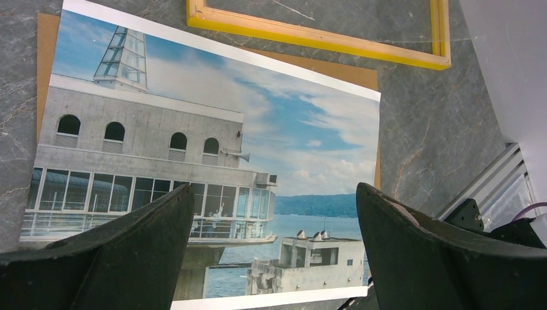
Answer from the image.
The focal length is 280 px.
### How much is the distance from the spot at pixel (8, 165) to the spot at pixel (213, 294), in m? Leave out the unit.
0.22

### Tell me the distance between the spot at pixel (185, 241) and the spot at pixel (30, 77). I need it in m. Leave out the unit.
0.23

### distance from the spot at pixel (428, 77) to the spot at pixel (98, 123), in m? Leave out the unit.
0.50

